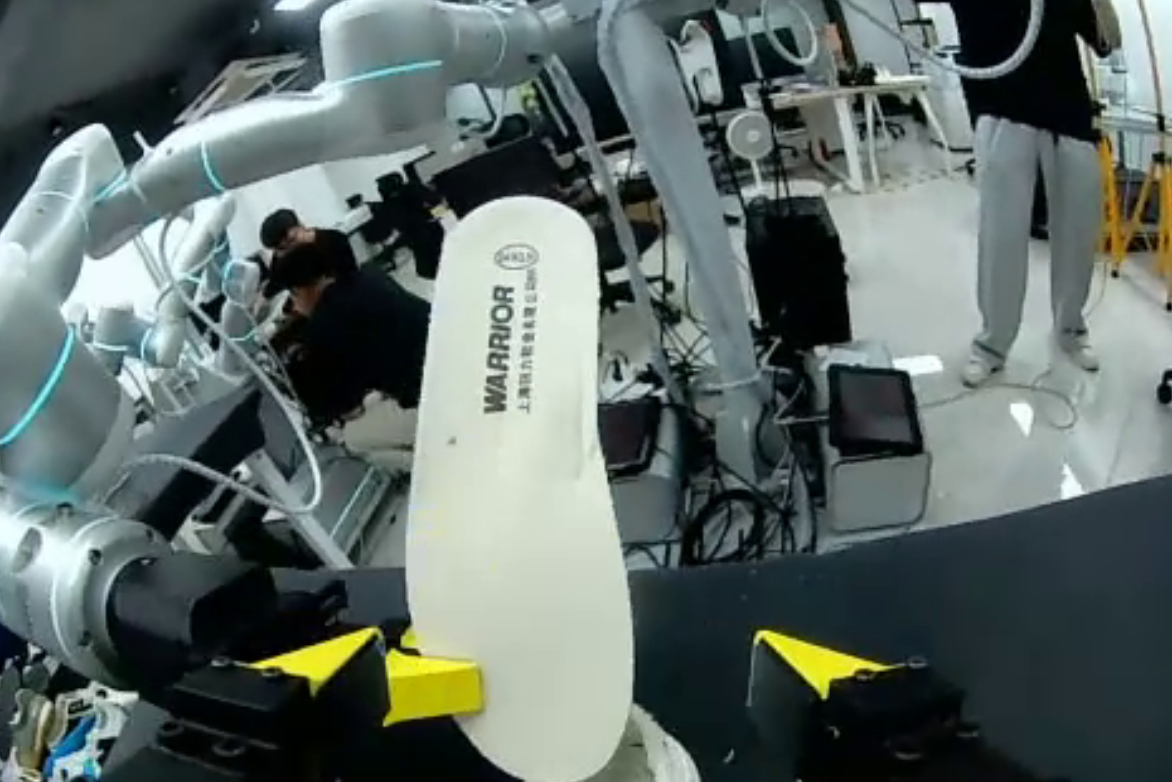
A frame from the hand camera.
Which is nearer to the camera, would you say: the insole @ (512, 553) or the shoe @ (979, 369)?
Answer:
insole
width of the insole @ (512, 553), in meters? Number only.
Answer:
0.08
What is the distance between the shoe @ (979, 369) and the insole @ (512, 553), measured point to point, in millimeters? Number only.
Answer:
1814
